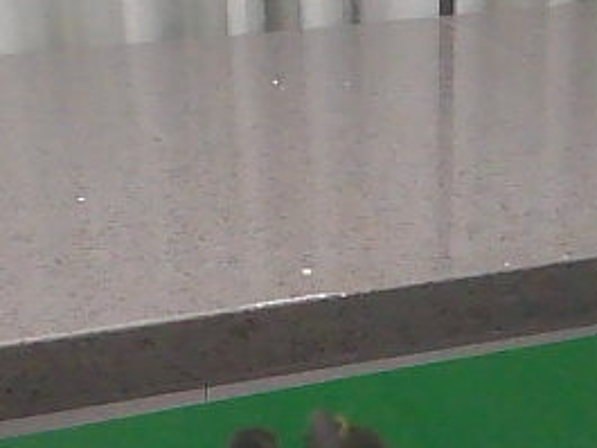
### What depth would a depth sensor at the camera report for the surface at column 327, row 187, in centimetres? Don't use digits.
seventy-three centimetres

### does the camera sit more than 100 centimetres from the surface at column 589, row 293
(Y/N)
N

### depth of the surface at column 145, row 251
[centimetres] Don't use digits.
sixty-five centimetres

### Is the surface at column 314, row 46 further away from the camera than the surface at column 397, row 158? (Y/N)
Y

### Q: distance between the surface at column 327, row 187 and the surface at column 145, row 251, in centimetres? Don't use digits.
fourteen centimetres

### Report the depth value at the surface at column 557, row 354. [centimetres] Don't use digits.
fifty-five centimetres

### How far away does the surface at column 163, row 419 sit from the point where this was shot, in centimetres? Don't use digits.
fifty-one centimetres

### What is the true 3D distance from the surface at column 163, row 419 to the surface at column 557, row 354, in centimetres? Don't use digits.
twenty centimetres

